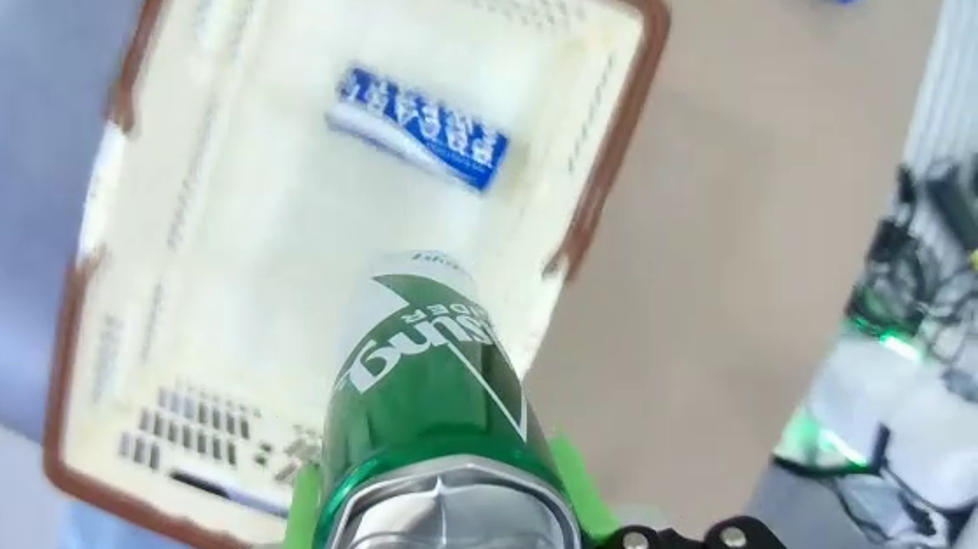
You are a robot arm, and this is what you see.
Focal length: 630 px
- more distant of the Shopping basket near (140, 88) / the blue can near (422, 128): the blue can
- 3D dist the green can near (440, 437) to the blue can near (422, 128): 14.2 in
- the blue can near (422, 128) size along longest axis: 5.0 in
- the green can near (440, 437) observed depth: 4.4 in
